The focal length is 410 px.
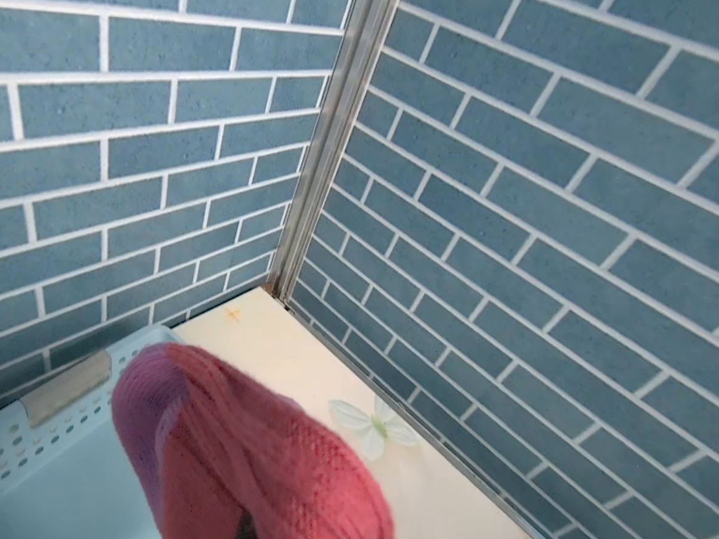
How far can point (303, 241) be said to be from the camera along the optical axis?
631 millimetres

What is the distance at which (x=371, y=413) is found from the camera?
1.762 feet

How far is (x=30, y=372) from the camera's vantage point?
36.4 centimetres

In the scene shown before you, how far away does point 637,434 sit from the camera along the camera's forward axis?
1.564 feet

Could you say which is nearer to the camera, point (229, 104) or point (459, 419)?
point (229, 104)

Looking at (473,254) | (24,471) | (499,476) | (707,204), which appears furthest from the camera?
(499,476)

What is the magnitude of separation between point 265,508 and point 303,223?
548mm

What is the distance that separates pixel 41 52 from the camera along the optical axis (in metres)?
0.23

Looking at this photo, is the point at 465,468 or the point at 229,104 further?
the point at 465,468

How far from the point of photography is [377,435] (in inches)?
20.29

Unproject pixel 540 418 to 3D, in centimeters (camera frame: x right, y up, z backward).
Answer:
(19.8, -16.1, -52.6)

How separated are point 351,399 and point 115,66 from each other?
0.43 metres

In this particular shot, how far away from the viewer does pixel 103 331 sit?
424 mm

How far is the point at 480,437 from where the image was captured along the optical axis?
0.58 m

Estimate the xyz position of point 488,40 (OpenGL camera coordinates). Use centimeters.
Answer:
(11.6, 20.6, -44.0)

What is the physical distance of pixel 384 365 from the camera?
24.76 inches

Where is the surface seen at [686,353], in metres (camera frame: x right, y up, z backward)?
(0.278, -0.070, -0.434)

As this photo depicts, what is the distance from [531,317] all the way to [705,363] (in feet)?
0.44

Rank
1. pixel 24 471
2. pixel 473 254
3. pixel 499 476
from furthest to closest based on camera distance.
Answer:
pixel 499 476
pixel 473 254
pixel 24 471

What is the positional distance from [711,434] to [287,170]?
496 millimetres

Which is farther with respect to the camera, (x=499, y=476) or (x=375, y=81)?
(x=499, y=476)

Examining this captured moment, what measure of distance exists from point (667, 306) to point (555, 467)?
0.712 feet

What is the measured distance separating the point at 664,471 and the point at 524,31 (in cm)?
41.8
